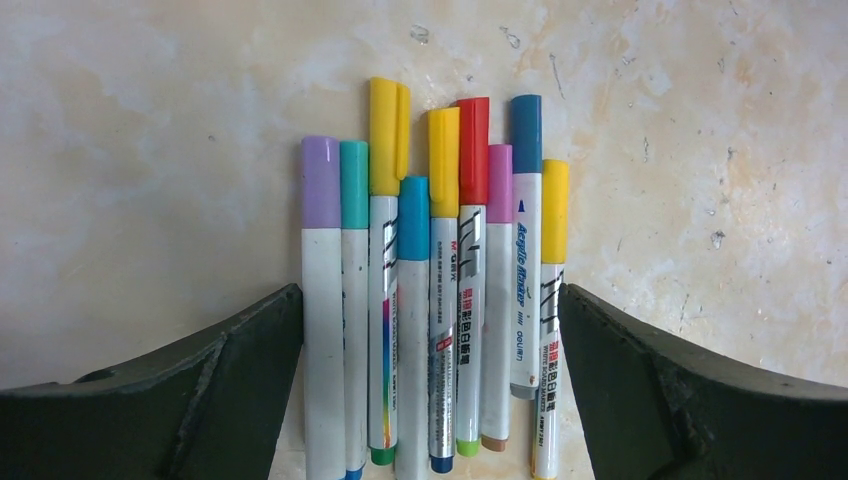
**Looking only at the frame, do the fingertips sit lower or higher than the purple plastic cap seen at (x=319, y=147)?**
Lower.

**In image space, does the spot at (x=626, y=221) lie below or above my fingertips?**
Above.

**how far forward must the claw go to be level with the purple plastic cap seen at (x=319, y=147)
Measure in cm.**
3.4 centimetres.

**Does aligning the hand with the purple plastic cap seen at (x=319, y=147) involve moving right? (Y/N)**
N.

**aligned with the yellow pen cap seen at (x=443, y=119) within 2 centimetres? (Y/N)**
N.

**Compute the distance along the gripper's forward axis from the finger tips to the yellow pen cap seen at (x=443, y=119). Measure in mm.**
51 millimetres.

